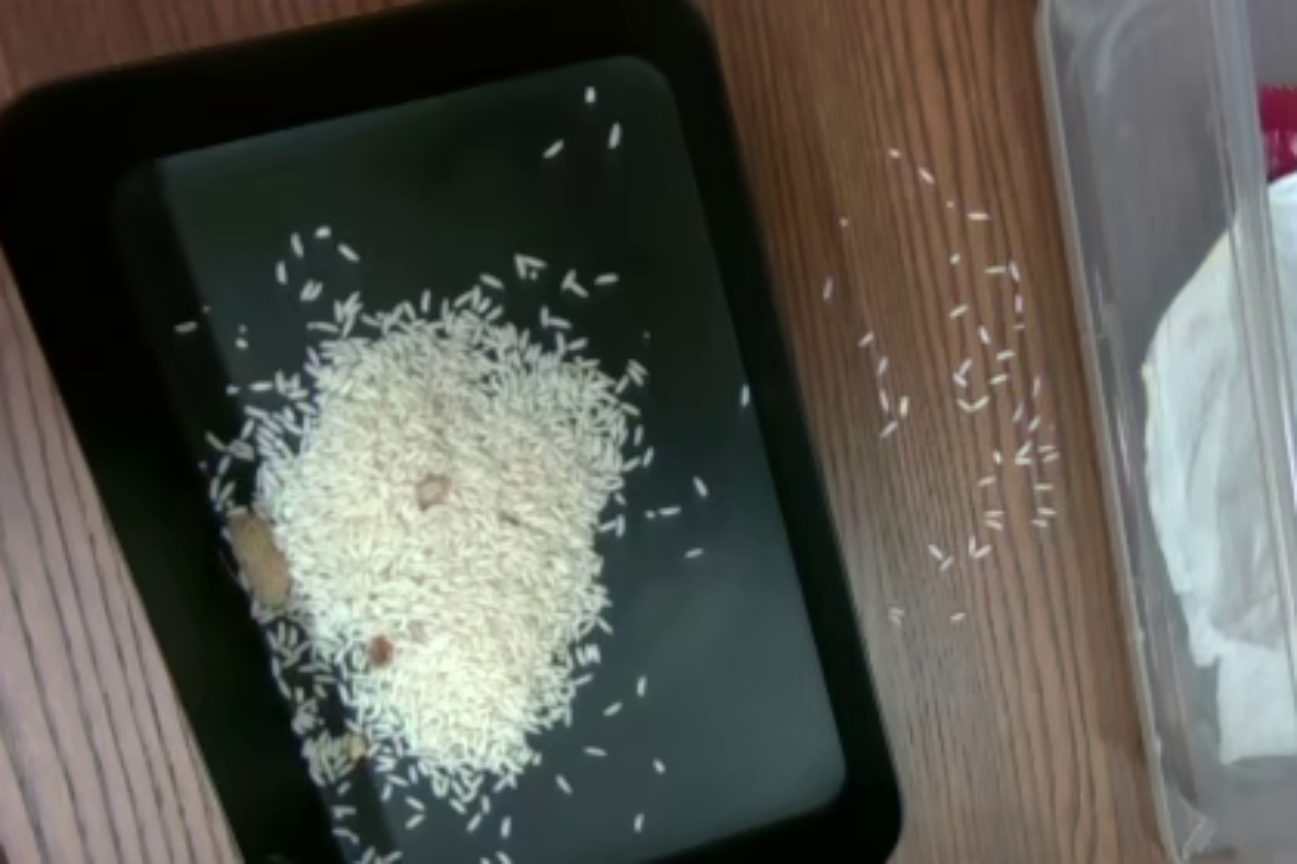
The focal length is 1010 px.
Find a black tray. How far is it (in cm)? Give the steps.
Position in the image: (369, 125)
Edges: (133, 580), (800, 413)
Apparent size = √((800 - 133)² + (580 - 413)²) = 688 px
True size ≈ 20.7 cm
Depth = focal length × true size / apparent size = 1010 × 20.7 / 688 = 30.4 cm
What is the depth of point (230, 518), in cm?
30.1
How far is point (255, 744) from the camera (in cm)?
30.9
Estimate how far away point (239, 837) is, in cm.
31.0
